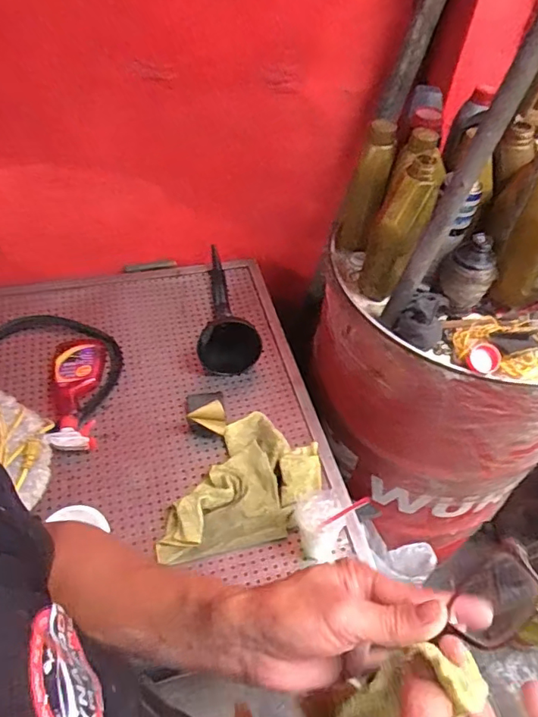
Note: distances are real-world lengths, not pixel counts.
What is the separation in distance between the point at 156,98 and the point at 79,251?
0.388m

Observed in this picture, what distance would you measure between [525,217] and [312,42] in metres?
0.555

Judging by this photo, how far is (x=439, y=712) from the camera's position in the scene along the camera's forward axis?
0.865 ft

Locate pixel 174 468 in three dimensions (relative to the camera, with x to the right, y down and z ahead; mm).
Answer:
(-169, 196, 923)

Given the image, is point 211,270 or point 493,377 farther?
point 211,270

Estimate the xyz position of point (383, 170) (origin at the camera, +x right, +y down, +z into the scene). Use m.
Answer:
(0.189, -0.309, 0.851)

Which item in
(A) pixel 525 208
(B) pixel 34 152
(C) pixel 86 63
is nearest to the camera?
(A) pixel 525 208

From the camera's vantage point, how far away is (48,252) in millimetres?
1175

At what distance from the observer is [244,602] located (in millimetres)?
318

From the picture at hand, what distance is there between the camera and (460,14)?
929 mm

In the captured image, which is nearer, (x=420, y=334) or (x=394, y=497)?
(x=420, y=334)

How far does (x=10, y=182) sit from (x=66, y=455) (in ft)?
1.899

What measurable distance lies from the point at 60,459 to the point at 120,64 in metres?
0.715

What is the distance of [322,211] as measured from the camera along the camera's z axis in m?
1.212

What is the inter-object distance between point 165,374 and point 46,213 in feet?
1.486

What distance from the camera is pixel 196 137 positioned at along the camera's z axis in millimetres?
1090

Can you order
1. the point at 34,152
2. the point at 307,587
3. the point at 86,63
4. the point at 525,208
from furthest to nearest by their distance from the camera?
1. the point at 34,152
2. the point at 86,63
3. the point at 525,208
4. the point at 307,587

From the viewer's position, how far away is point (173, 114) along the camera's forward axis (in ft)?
3.420

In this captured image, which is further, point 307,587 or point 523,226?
point 523,226

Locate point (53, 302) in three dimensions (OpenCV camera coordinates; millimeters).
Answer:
(-469, -123, 1123)

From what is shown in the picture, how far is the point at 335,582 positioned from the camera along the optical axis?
315 millimetres

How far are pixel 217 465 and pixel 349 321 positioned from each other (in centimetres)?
34.8

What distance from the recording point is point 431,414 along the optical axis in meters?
0.877
